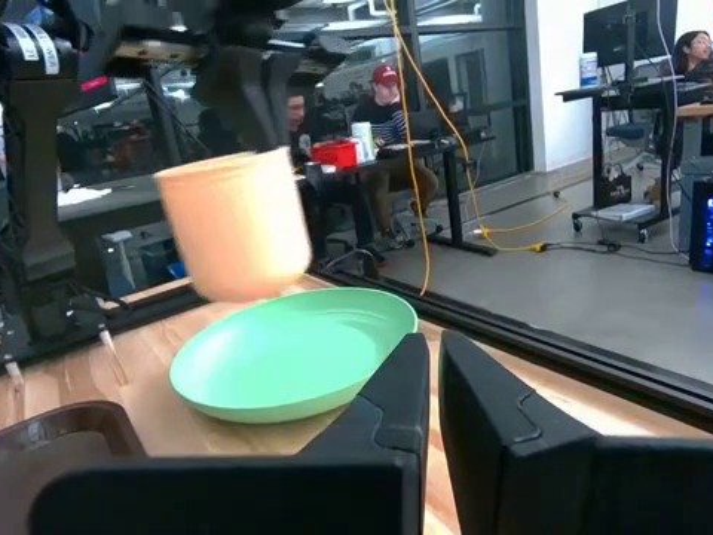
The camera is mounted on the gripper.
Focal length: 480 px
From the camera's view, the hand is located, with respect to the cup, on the right.
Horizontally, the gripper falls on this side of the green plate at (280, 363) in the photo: right
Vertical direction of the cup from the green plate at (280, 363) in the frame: up
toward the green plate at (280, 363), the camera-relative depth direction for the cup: farther
